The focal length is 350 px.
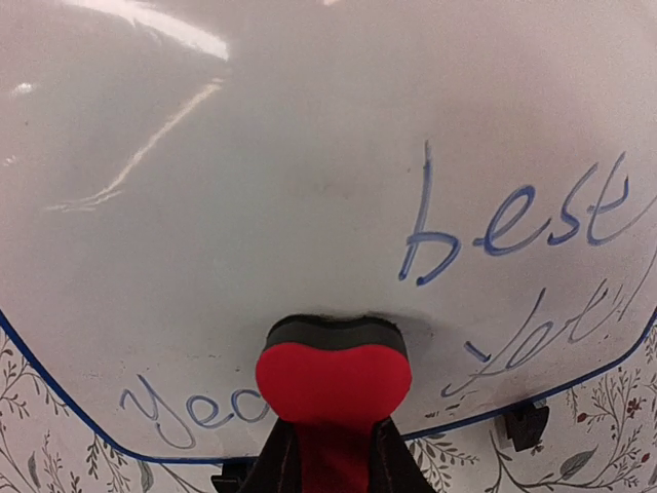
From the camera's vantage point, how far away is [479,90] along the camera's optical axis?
70mm

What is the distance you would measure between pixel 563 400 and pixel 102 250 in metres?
0.238

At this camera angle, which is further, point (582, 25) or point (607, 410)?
point (607, 410)

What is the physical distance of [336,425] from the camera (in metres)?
0.082

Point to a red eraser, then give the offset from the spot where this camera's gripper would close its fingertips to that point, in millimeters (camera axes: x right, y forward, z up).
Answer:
(331, 378), offset (-1, -14, 21)

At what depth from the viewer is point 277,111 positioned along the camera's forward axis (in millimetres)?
69

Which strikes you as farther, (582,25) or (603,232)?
(603,232)

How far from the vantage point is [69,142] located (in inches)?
2.55

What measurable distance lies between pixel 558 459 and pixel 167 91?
0.255 m

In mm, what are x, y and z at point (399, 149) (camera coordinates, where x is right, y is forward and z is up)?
(16, 76, 21)

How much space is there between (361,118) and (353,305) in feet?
0.167

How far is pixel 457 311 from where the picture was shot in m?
0.105

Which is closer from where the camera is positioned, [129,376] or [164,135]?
[164,135]

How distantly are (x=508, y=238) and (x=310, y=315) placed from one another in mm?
61

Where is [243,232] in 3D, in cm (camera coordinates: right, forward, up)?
(-2.1, 8.2, 0.3)

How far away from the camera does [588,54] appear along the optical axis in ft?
0.219

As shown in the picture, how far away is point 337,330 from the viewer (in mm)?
86

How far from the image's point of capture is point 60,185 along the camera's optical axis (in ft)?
0.228
